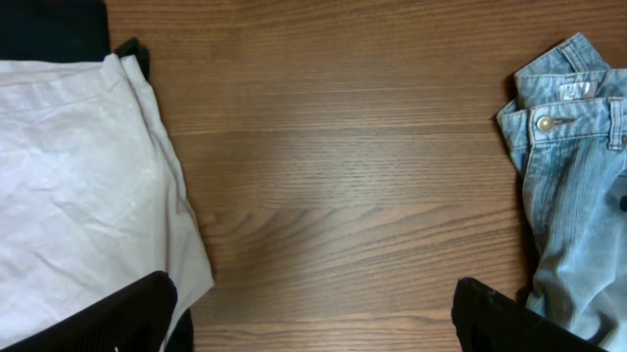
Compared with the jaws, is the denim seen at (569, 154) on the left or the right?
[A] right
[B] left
[A] right
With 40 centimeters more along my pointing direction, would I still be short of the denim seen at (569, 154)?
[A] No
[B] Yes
[A] No
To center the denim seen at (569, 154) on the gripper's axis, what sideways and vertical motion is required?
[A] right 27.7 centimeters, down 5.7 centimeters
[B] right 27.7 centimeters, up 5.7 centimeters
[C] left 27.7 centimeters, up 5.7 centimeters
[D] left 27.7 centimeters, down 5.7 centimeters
[A] right 27.7 centimeters, down 5.7 centimeters
